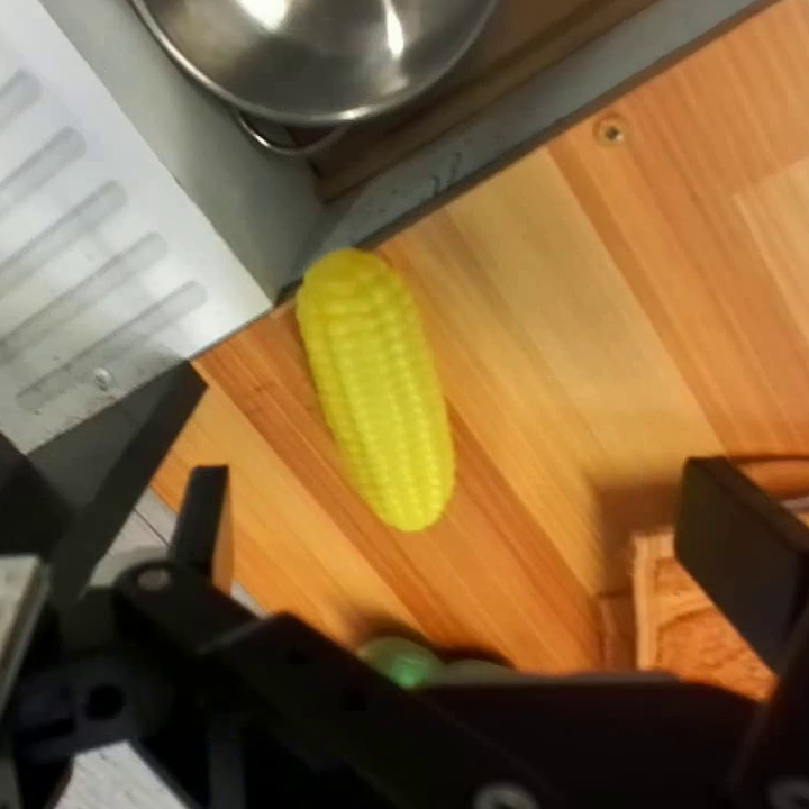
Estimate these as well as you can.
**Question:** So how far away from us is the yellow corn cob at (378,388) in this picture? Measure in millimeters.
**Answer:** 221 mm.

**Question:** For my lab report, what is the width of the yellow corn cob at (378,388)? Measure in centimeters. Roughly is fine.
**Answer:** Approximately 3 cm.

